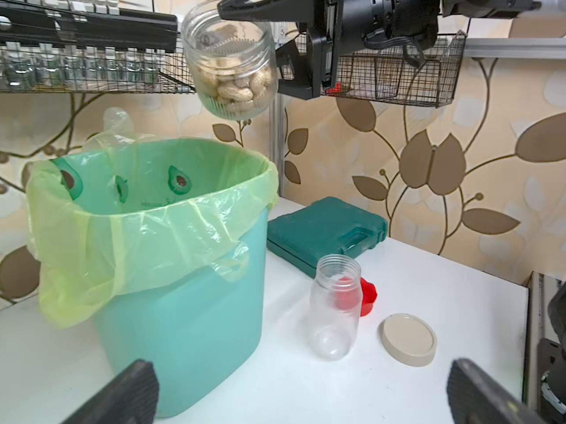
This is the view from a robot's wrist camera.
<question>Which is farther from the spot the photo was taken from, the spot at pixel x=141, y=158 or the spot at pixel x=483, y=120? Answer in a sentence.</question>
<answer>Depth comparison of the spot at pixel x=141, y=158 and the spot at pixel x=483, y=120: the farther is the spot at pixel x=483, y=120.</answer>
<question>which of the spot at pixel x=343, y=380 and the spot at pixel x=228, y=141 does the camera see from farther away
Answer in a sentence.</question>
<answer>Of the pair the spot at pixel x=343, y=380 and the spot at pixel x=228, y=141, the one farther out is the spot at pixel x=228, y=141.</answer>
<question>What's the distance to the spot at pixel x=480, y=414 from the camera position? Answer in a sentence.</question>
<answer>The camera sees the spot at pixel x=480, y=414 at a depth of 3.0 inches.</answer>
<question>depth from camera for the spot at pixel x=160, y=149
Answer in a sentence.</question>
<answer>In this image, the depth of the spot at pixel x=160, y=149 is roughly 17.2 inches.</answer>
<question>From this vantage point, how far off is the spot at pixel x=344, y=406? Answer in a sentence.</question>
<answer>In camera coordinates, the spot at pixel x=344, y=406 has a depth of 14.7 inches.</answer>
